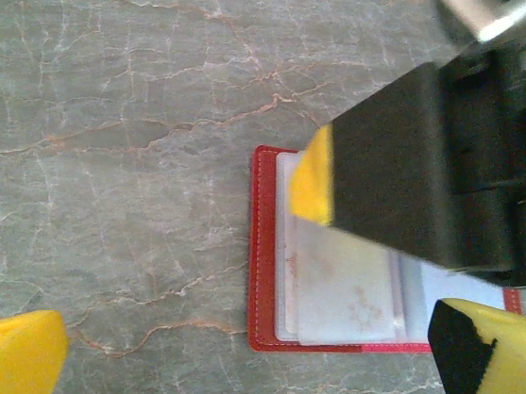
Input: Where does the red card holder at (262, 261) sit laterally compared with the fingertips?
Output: right: 0.8 centimeters
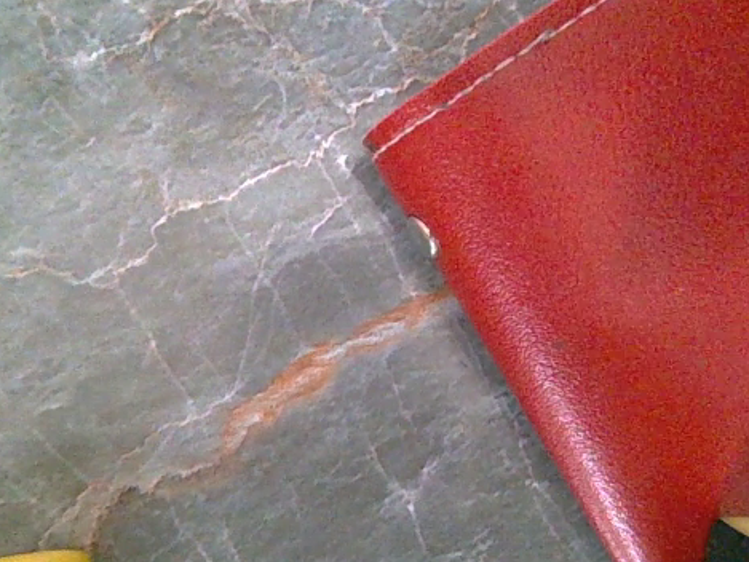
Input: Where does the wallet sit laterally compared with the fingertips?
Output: right: 3.5 centimeters
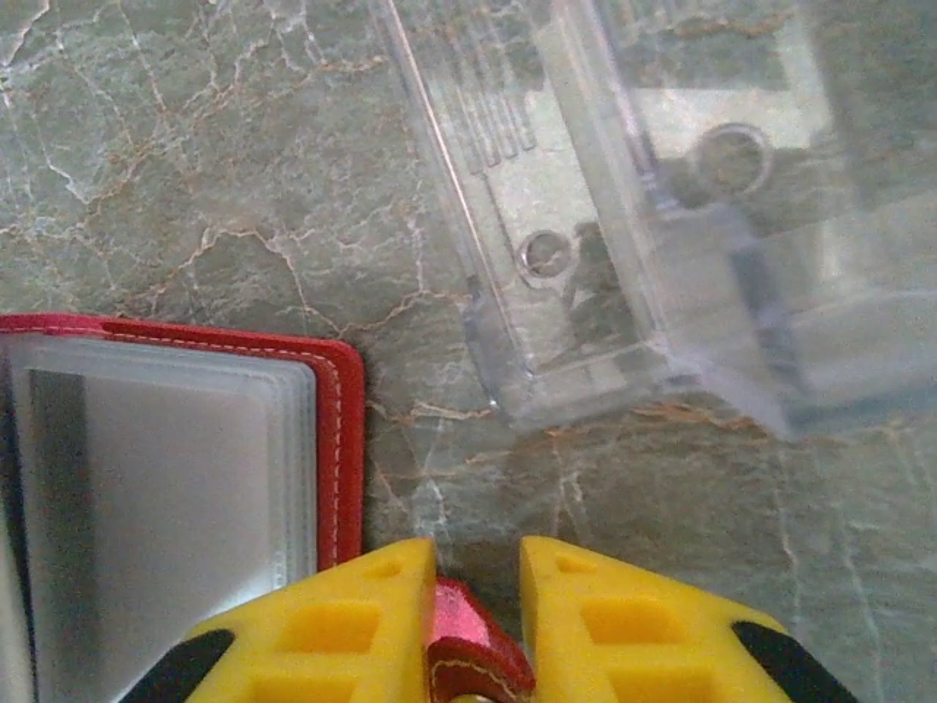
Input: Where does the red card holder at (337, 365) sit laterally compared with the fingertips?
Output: left: 2.4 centimeters
